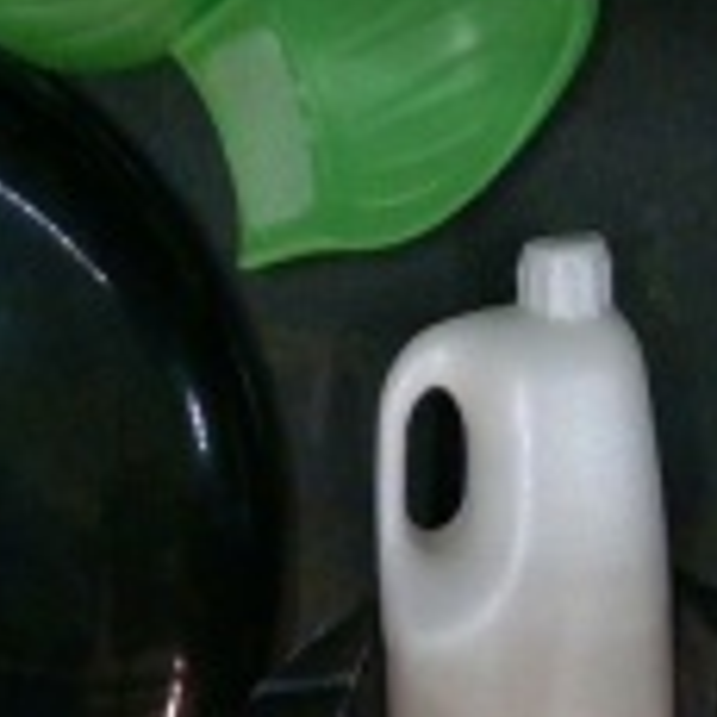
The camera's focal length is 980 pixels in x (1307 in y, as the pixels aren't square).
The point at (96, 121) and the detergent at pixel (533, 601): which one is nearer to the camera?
The detergent at pixel (533, 601).
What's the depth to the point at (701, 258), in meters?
0.146 m.
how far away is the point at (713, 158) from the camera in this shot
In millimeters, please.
144 mm.
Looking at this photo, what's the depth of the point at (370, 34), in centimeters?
13.9 cm.
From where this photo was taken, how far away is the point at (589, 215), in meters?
0.147 m.
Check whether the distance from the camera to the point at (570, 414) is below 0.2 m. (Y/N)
Y.
